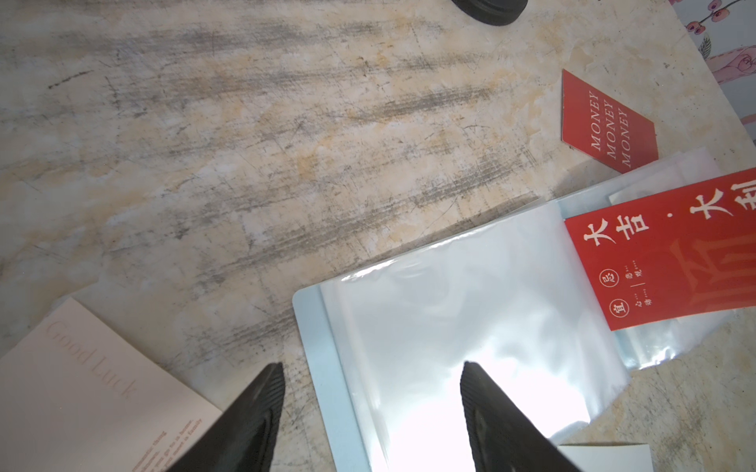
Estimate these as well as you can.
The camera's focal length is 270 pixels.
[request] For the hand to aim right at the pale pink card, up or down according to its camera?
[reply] Down
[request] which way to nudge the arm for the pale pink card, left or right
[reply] Left
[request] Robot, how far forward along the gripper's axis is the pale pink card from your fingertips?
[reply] Around 0.4 inches
